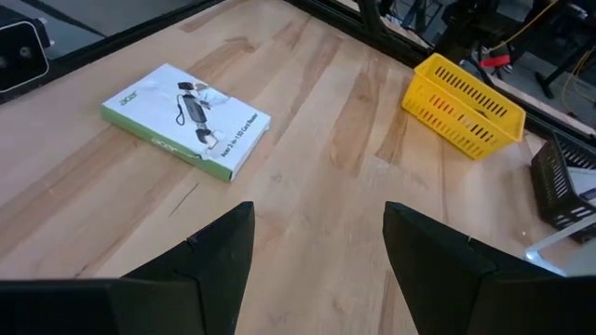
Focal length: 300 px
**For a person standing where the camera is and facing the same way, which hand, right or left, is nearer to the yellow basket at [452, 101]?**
Right

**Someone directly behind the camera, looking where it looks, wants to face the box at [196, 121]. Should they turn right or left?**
Left

